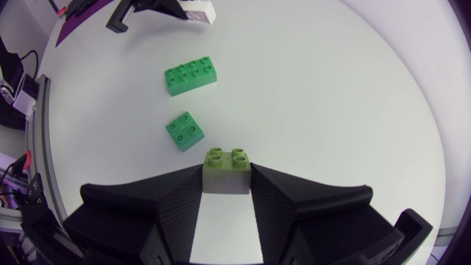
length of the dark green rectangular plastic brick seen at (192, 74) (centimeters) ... 6.2
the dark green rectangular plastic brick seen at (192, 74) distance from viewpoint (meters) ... 0.200
